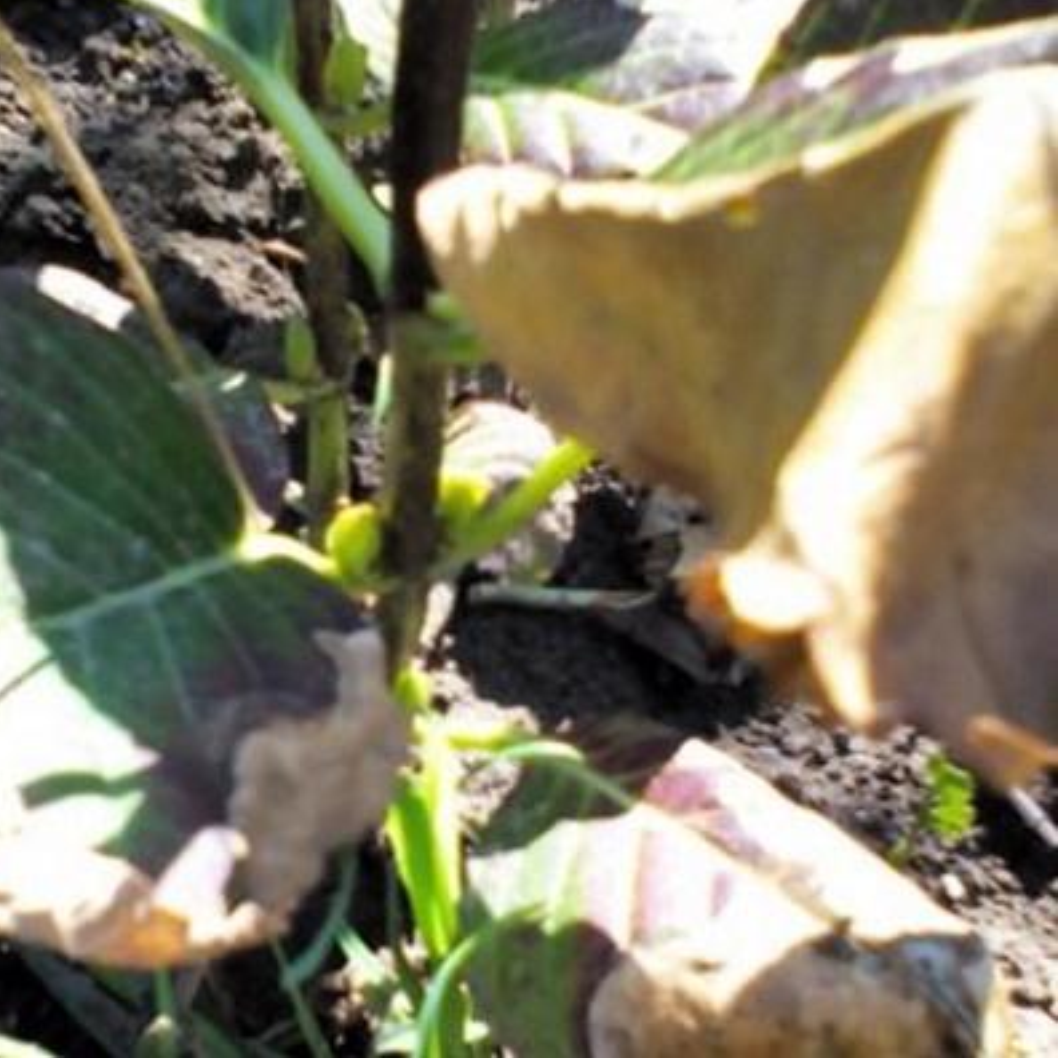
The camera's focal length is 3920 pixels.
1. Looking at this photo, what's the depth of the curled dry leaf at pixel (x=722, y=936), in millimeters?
That's 582 mm.
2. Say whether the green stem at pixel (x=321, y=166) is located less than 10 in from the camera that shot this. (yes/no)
No.
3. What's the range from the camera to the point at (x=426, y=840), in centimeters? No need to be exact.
61 cm from the camera.
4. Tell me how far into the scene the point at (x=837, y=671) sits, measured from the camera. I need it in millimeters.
Somewhere near 417 mm.
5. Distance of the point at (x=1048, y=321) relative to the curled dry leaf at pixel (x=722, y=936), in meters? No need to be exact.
0.19 m
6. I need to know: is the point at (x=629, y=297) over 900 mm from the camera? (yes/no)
No.
